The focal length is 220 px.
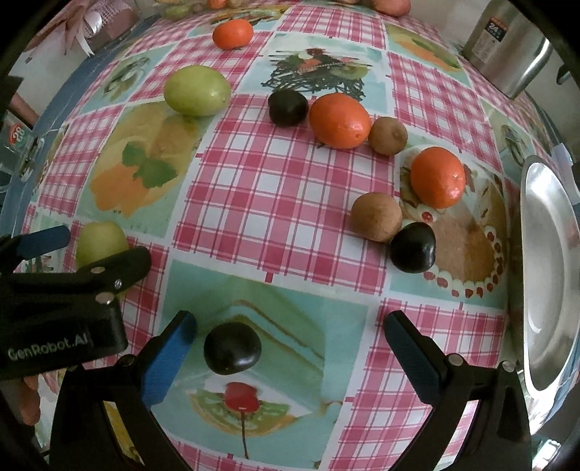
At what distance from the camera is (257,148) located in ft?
0.41

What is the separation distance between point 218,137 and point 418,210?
133 mm

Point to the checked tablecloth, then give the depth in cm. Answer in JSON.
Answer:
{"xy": [275, 195], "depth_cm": 11.8}

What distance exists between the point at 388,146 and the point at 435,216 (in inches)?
2.04

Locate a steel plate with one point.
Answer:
(547, 275)

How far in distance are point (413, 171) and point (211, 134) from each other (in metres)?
0.13

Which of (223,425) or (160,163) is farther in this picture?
(160,163)

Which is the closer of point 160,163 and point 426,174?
point 426,174

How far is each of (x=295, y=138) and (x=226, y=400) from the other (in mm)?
157

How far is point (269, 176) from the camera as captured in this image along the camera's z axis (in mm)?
120

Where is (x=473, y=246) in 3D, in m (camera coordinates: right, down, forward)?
(0.124, -0.002, 0.112)

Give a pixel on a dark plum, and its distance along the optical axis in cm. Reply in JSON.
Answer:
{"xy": [231, 347], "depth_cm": 8.6}

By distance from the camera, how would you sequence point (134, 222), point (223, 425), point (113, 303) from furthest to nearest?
1. point (134, 222)
2. point (223, 425)
3. point (113, 303)

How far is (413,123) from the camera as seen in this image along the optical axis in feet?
0.41

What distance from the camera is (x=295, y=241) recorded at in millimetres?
114

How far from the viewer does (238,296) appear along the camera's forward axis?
0.11 meters

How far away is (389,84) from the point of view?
0.438ft

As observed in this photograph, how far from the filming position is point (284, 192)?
118 millimetres

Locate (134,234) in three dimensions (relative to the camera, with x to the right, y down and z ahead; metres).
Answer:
(-0.098, -0.009, 0.116)

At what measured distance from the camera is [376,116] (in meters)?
0.13

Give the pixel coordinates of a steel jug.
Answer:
[508, 44]
